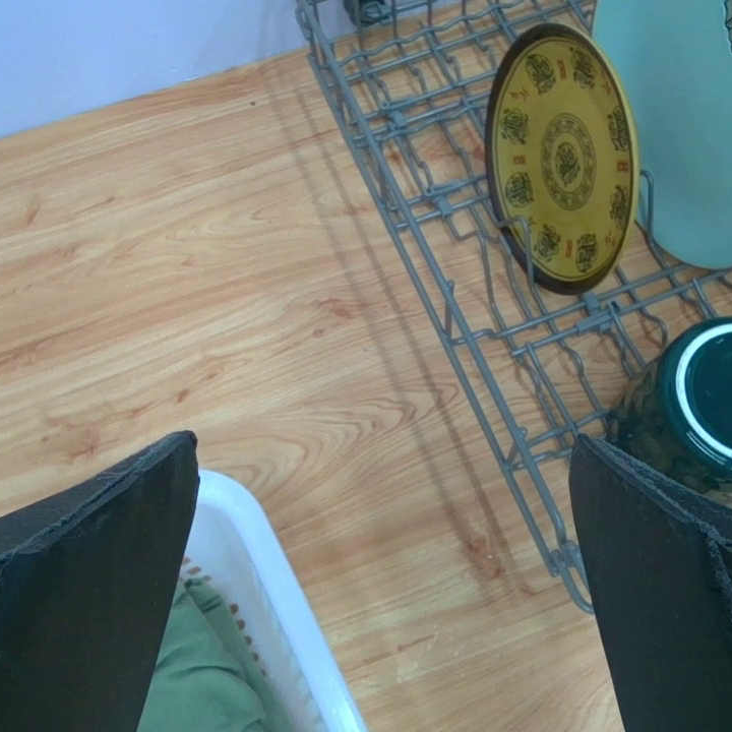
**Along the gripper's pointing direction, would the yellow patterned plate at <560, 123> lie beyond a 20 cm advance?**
yes

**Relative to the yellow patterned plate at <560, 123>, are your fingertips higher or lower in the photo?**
lower

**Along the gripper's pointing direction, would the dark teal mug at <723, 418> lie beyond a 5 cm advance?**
yes

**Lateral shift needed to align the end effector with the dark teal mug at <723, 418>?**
right by 15.6 cm

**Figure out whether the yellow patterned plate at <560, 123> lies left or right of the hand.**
right

